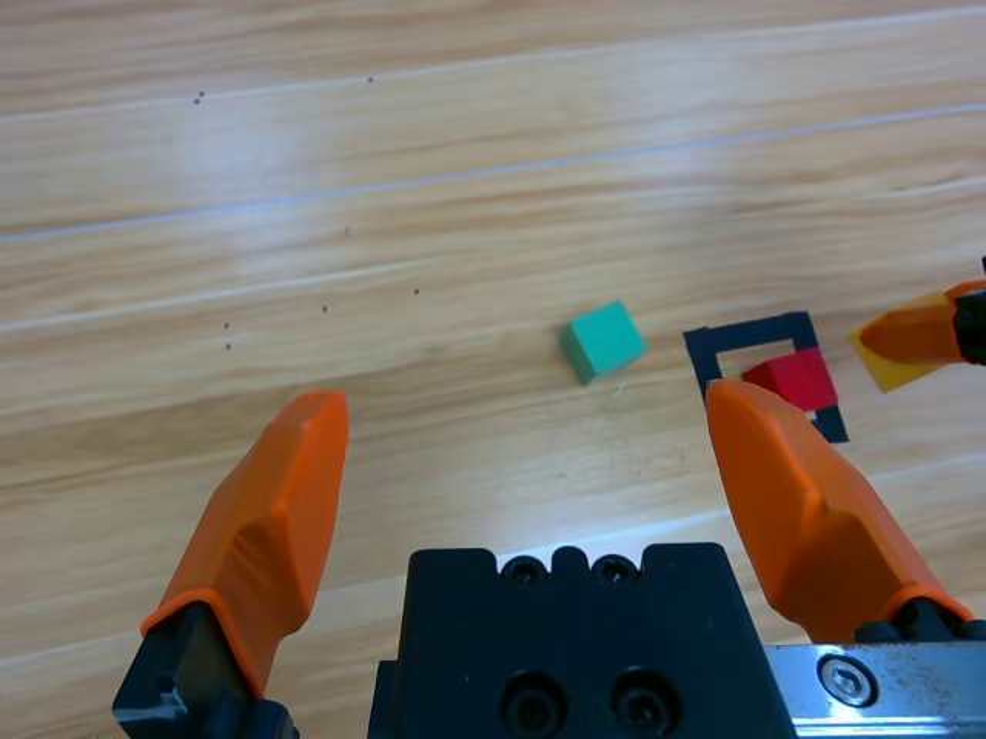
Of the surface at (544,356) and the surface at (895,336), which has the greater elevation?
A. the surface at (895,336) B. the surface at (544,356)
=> A
